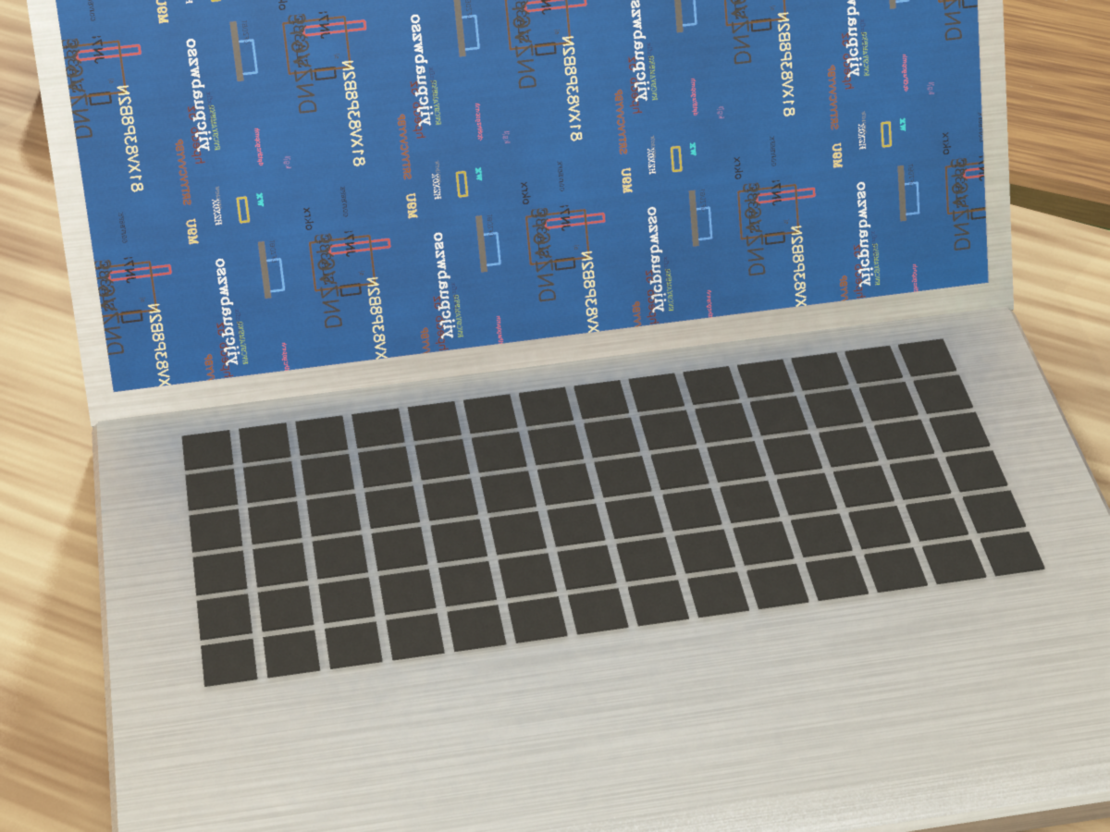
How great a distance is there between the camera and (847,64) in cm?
82.3

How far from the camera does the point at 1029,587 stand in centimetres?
75.7

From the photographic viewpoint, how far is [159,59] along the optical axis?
78.8 centimetres

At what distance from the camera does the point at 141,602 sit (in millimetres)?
757

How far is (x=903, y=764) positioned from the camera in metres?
0.706

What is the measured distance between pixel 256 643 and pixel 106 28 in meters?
0.206

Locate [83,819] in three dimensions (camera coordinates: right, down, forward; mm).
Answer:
(-138, 118, 711)

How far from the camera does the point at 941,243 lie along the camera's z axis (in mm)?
845

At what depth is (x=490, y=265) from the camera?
0.823 metres

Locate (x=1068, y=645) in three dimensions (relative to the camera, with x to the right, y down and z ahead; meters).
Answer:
(0.156, 0.070, 0.739)

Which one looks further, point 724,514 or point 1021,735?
point 724,514

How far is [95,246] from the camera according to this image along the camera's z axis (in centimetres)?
80.2

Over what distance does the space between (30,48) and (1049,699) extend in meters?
0.516

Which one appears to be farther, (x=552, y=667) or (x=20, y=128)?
(x=20, y=128)

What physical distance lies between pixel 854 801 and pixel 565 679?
0.095m

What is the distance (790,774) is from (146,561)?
0.709ft

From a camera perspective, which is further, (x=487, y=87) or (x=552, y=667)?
(x=487, y=87)
